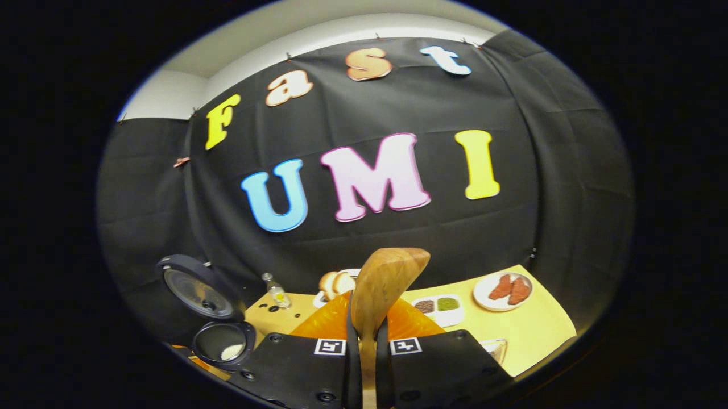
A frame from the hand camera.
Q: How much distance separates the camera from the spot at (294, 178)?
A) 671 mm
B) 2958 mm
C) 1409 mm
D) 320 mm
A: A) 671 mm
Q: Which one is closer to the lens, the divided dish at (438, 307) or the spoon at (387, 280), in this image?
A) the spoon
B) the divided dish
A: A) the spoon
Q: From this vantage point, how far off is the spot at (253, 119)?
A) 621 mm
B) 329 mm
A: A) 621 mm
Q: depth of the spot at (389, 196)
A) 2455 mm
B) 1262 mm
C) 648 mm
A: C) 648 mm
Q: What distance separates the spot at (265, 103) from the camera?
A) 2618 mm
B) 1269 mm
C) 5401 mm
D) 615 mm
A: D) 615 mm
Q: In this photo, does the spot at (372, 124) lie less than 400 mm from the point the shot was taken from?
A) Yes
B) No
A: B) No
